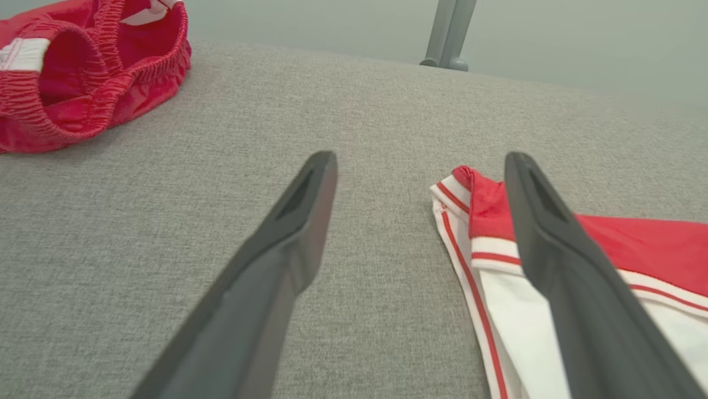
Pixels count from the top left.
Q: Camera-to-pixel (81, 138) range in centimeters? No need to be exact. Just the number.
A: 25
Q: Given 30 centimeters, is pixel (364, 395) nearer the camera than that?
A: Yes.
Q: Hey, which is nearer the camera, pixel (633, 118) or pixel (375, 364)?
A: pixel (375, 364)
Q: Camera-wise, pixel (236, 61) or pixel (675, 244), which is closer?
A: pixel (675, 244)
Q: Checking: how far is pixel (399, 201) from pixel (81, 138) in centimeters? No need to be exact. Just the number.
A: 18
